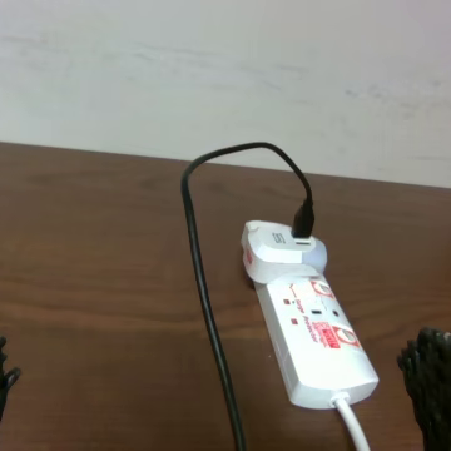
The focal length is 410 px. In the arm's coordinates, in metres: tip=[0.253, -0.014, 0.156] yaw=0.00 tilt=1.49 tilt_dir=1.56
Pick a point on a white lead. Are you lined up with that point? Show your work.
White lead: at (350, 424)
Going straight down, the gripper lands: below the picture
Offset right in the picture ~ 0.116 m
Offset up in the picture ~ 0.098 m
Picture right, in the arm's axes = (cos(yaw), sin(yaw)) = (cos(0.00), sin(0.00)) = (1.000, 0.000)
Picture up, in the arm's axes = (-sin(yaw), cos(yaw)) = (0.000, 1.000)
Move = offset right * picture right + offset up * picture up = 0.116 * (1.000, 0.000) + 0.098 * (0.000, 1.000) = (0.116, 0.098) m
Goal = tip + move = (0.253, -0.014) + (0.116, 0.098) = (0.369, 0.084) m
Length of the move = sqrt(0.116**2 + 0.098**2) = 0.152 m
Lined up (within 0.02 m)? 0.152 >= 0.02, so no
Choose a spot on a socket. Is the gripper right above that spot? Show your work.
Socket: at (312, 333)
Going straight down, the gripper lands: below the picture
Offset right in the picture ~ 0.101 m
Offset up in the picture ~ 0.157 m
Picture right, in the arm's axes = (cos(yaw), sin(yaw)) = (cos(0.00), sin(0.00)) = (1.000, 0.000)
Picture up, in the arm's axes = (-sin(yaw), cos(yaw)) = (0.000, 1.000)
Move = offset right * picture right + offset up * picture up = 0.101 * (1.000, 0.000) + 0.157 * (0.000, 1.000) = (0.101, 0.157) m
Goal = tip + move = (0.253, -0.014) + (0.101, 0.157) = (0.354, 0.143) m
Length of the move = sqrt(0.101**2 + 0.157**2) = 0.187 m
Lined up (within 0.02 m)? 0.187 >= 0.02, so no
